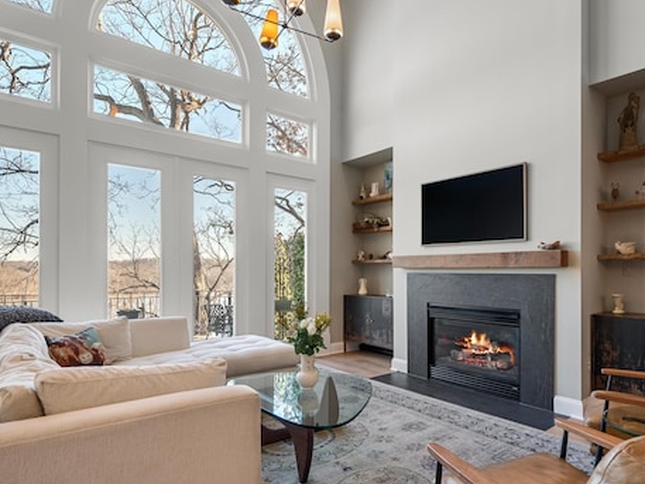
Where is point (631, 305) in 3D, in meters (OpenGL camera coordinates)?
(2.74, -0.56, -3.39)

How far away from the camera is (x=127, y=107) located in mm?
4720

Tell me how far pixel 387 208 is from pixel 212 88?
2774 millimetres

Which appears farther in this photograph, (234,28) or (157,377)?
(234,28)

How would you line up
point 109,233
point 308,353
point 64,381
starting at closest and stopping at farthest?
point 64,381 → point 308,353 → point 109,233

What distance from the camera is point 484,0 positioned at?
13.5ft

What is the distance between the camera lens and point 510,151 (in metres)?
3.78

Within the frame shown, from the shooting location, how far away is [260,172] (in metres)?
5.50

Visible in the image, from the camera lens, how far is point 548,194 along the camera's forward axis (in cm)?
346

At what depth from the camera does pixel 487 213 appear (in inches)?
154

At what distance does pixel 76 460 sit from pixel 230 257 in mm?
4106

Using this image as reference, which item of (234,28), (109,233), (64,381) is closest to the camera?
(64,381)

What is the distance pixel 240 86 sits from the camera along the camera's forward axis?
543 cm

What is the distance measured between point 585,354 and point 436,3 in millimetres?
3885

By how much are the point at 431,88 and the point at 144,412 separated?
14.3ft

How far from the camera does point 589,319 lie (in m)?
3.23

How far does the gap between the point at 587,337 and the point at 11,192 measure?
5.21m

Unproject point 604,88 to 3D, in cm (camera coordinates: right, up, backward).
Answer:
(243, 131, -346)

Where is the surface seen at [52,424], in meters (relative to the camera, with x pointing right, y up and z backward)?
(-0.76, -0.52, -1.21)

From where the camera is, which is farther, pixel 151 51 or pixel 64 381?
pixel 151 51

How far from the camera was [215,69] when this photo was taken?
5264 millimetres

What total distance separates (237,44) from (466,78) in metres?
2.88

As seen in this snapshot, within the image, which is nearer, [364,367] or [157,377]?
[157,377]
